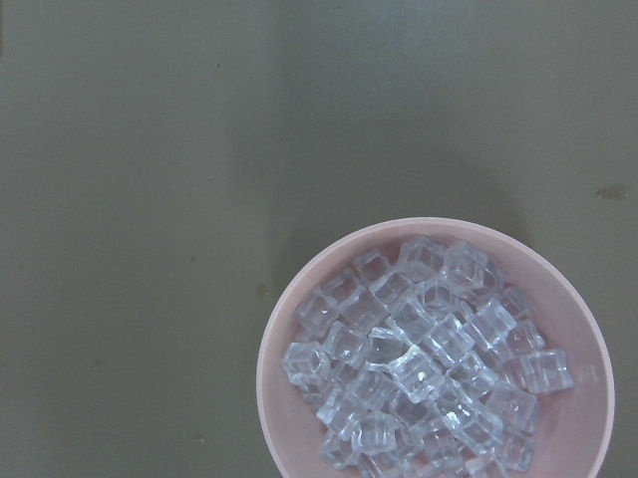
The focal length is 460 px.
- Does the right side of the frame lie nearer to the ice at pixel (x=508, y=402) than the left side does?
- Yes
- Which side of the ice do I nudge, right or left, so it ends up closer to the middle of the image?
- Right
